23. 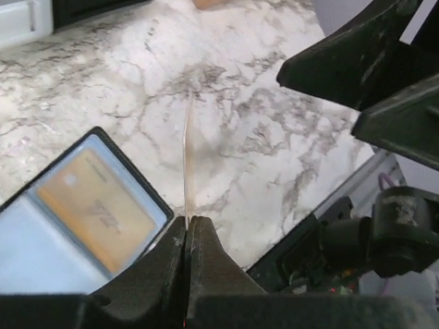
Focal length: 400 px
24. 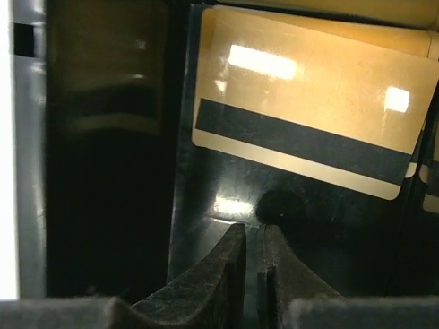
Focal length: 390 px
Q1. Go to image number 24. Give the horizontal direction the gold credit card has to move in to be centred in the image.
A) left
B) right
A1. A)

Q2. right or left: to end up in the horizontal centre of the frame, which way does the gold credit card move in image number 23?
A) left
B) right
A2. B)

